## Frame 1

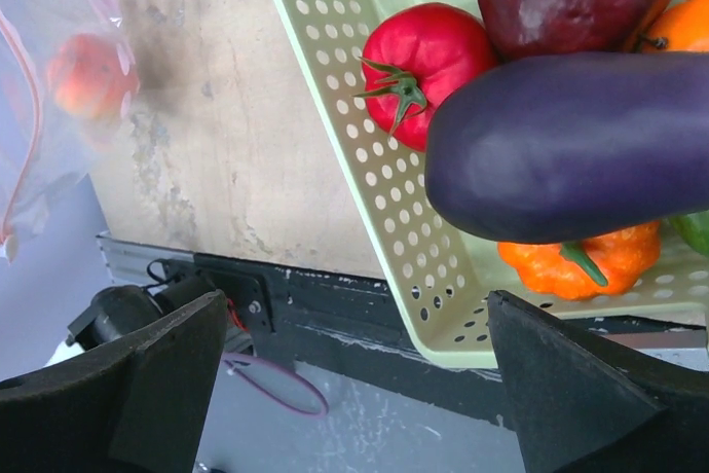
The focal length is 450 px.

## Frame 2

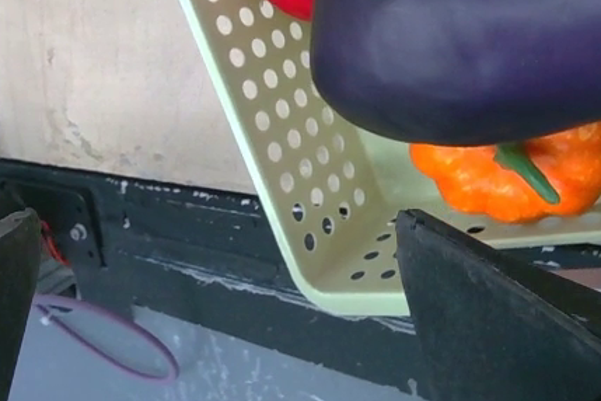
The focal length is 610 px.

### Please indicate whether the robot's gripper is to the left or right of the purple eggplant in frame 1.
Left.

